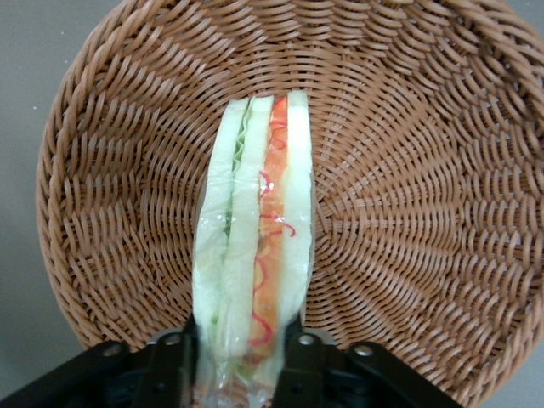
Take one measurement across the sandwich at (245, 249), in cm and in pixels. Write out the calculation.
True size ≈ 4.9 cm
Edges: (194, 249), (313, 249)
Apparent size = 313 − 194 = 119 px
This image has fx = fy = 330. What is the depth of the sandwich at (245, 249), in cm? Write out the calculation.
Depth = focal length × true size ÷ apparent size = 330 × 4.9 ÷ 119 = 13.6 cm
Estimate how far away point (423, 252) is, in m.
0.216
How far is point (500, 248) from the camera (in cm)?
19.6
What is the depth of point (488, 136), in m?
0.187
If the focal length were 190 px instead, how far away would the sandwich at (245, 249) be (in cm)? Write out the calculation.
Depth = focal length × true size ÷ apparent size = 190 × 4.9 ÷ 119 = 7.8 cm
